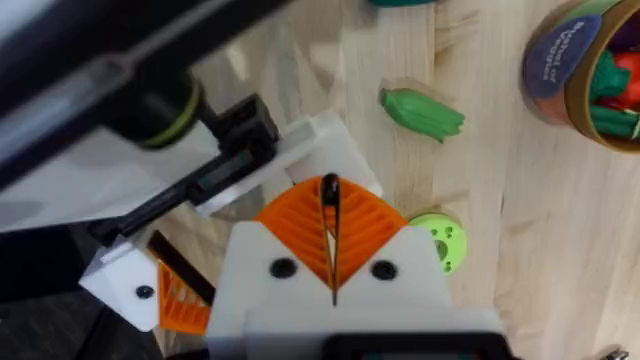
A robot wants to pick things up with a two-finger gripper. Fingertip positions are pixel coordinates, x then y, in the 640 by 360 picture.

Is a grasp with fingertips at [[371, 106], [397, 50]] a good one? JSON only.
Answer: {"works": false, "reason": "slips"}

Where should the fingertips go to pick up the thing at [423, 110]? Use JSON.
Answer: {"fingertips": [[405, 137], [432, 86]]}

